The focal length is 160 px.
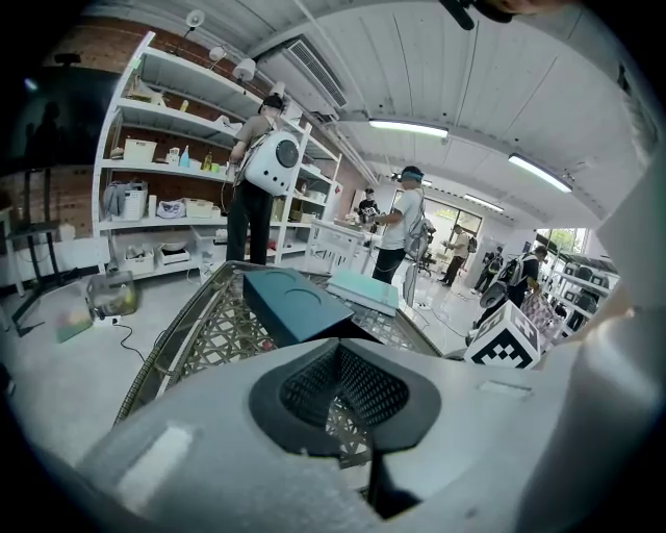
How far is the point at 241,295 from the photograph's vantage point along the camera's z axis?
1.251 ft

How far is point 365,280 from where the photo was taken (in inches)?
23.43

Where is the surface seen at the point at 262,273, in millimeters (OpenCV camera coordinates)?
(-181, 22, 375)

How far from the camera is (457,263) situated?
3.46 meters

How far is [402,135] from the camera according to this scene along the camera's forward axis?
2.48 metres

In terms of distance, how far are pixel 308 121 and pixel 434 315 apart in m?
3.81

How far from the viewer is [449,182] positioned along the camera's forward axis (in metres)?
3.41

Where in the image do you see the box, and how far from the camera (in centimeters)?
(297, 306), 29.0 centimeters

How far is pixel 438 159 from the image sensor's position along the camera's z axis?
2.80 metres

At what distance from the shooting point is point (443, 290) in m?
3.17

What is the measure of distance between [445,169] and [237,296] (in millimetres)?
4715

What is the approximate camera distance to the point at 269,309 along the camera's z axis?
0.27 metres

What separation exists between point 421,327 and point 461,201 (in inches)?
197.45

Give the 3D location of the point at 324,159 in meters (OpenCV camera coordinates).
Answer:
(-0.200, -1.972, 2.635)

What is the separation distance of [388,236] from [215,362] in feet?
4.56

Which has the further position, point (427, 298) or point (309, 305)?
point (427, 298)

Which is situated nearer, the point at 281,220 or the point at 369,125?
the point at 281,220

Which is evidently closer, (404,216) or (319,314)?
(319,314)
